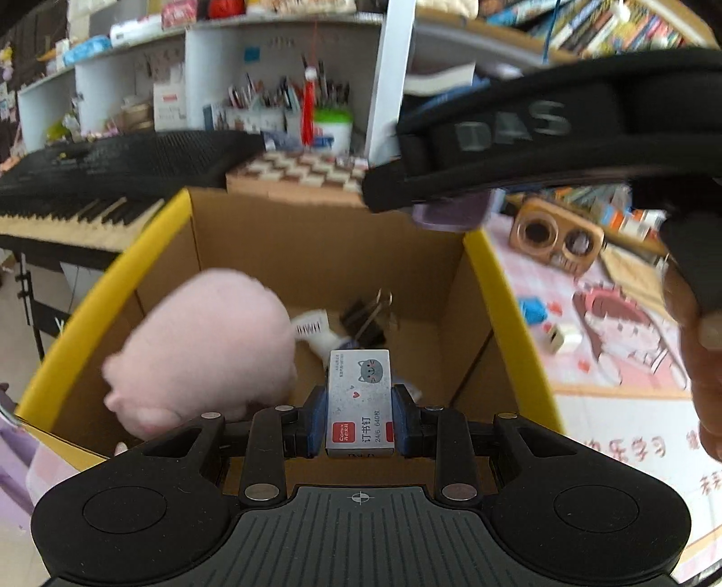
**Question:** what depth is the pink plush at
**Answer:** 138 mm

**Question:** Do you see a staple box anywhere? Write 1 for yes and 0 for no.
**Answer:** 1

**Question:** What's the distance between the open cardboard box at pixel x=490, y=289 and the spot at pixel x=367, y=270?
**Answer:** 112 mm

